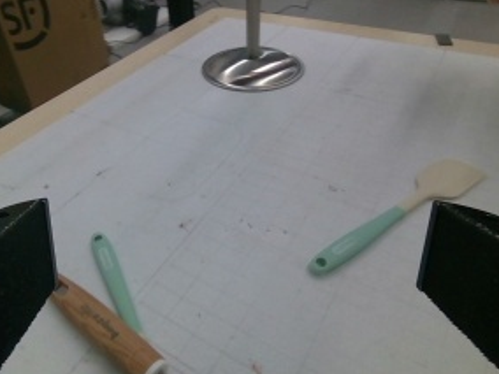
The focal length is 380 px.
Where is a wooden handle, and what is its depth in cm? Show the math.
Position in the image: (90, 316)
Endpoints: (95, 342), (117, 318)
Apparent size = √((117 - 95)² + (342 - 318)²) = 33 px
True size ≈ 2.0 cm
Depth = focal length · true size / apparent size = 380 · 2.0 / 33 = 23.0 cm
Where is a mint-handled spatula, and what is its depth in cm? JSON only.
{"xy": [448, 178], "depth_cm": 35.9}
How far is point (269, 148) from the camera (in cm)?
41.3
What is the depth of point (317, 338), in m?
0.25
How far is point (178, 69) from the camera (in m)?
0.57
